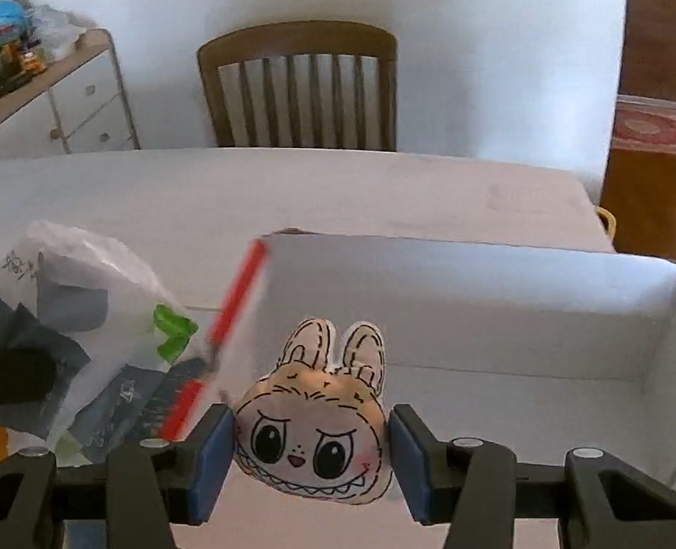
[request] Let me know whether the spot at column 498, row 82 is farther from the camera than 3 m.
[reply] No.
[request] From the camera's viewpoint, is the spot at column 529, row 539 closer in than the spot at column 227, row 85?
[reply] Yes.
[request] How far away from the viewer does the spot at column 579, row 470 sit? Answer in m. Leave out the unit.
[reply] 0.08
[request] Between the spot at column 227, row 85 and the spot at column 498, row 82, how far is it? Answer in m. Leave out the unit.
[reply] 0.64
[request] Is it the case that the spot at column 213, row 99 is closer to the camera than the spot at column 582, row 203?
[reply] No.
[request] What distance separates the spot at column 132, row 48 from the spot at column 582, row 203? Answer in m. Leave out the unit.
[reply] 1.20
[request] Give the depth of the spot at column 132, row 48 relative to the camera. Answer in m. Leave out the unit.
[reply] 1.29
